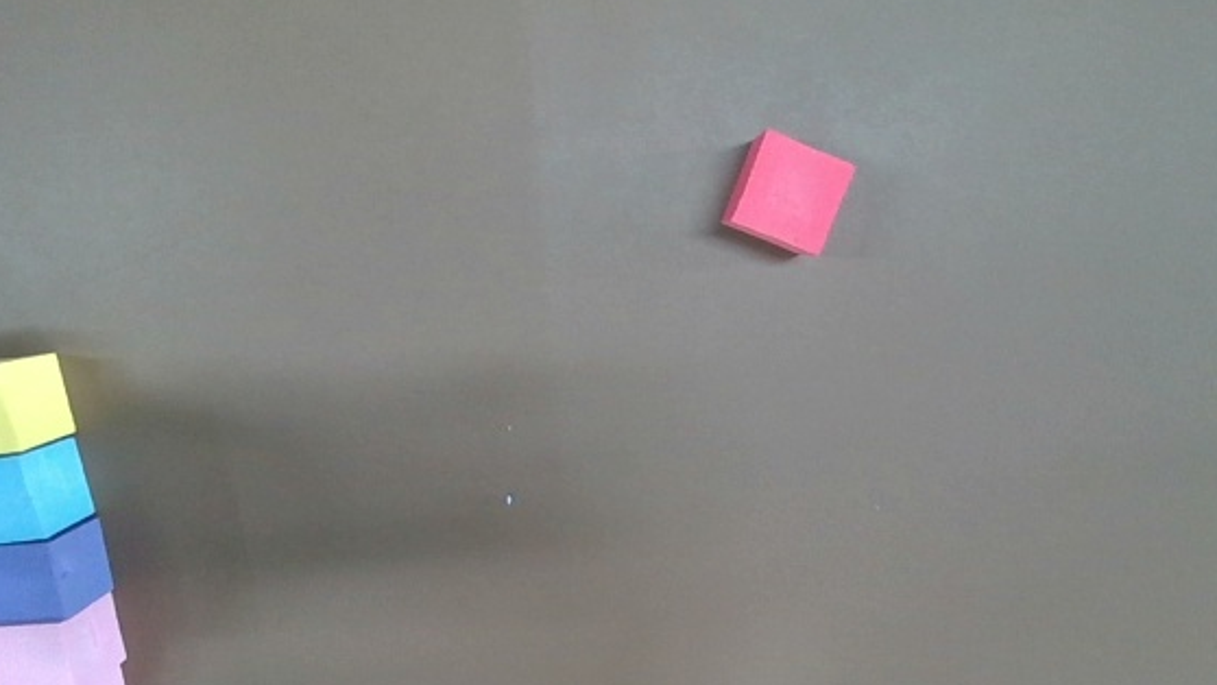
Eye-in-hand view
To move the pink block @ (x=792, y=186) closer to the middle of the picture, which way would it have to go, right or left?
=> left
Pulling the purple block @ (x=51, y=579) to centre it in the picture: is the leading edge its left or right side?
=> right
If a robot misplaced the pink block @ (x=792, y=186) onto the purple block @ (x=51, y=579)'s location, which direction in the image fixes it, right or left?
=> right
